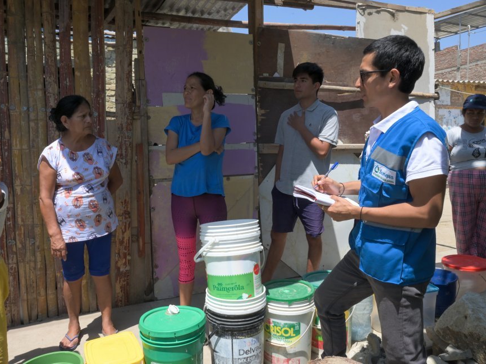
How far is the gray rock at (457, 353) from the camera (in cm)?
264.5
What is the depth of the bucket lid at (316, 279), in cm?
313.3
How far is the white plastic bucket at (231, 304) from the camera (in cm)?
251.4
